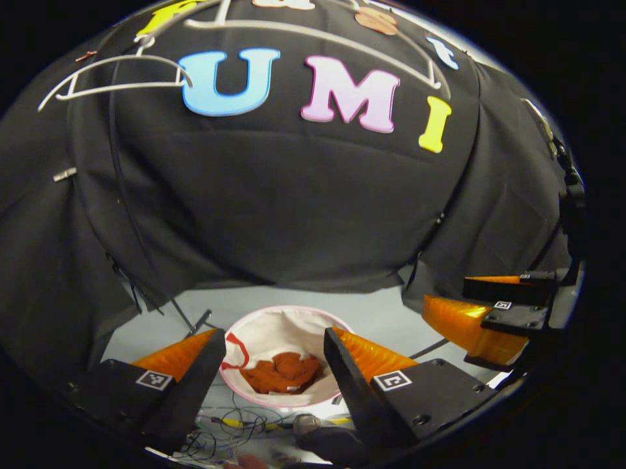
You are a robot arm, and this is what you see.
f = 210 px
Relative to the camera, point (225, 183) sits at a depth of 67.4 cm.
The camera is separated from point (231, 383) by 32.3 cm.
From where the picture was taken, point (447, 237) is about 101.8 cm away.
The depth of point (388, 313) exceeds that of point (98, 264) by 55.4 cm.
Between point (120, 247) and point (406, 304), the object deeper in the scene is point (406, 304).
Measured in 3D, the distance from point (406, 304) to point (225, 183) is 124.7 cm.
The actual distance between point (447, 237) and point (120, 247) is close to 169.5 cm.
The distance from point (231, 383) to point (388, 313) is 101.8 cm.
